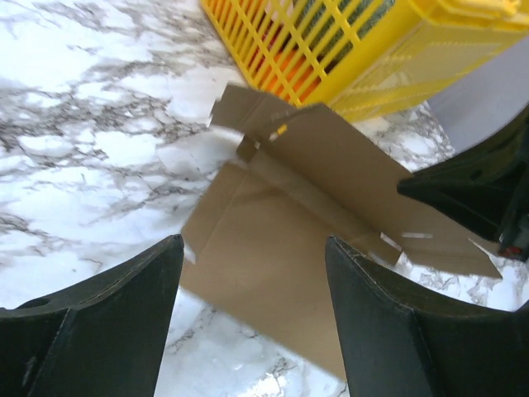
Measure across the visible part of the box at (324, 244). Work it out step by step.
Physical size ≈ 19.7 cm
Endpoints: (268, 336), (381, 151)
Size in the image = sqrt((381 - 268)^2 + (336 - 151)^2) = 217 px
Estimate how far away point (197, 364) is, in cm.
26.8
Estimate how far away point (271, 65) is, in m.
0.381
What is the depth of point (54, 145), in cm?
28.5
